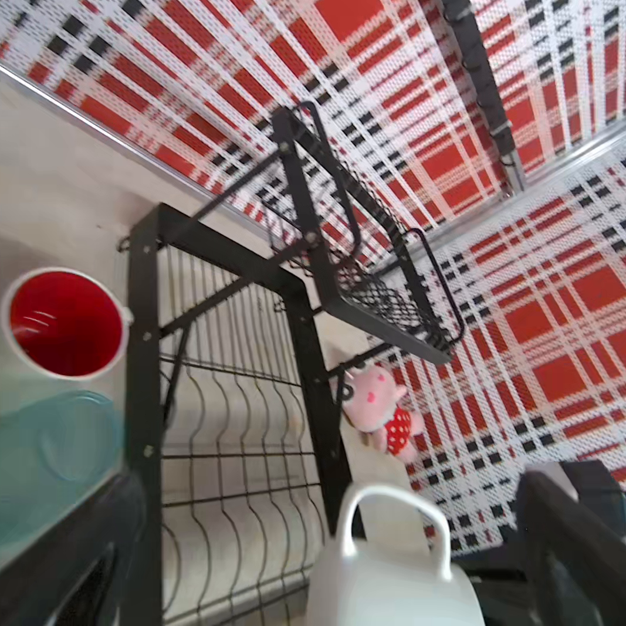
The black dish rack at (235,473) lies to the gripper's left.
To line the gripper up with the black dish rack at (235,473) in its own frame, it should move 0.096 metres to the left and 0.283 metres down.
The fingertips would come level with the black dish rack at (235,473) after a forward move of 0.223 metres.
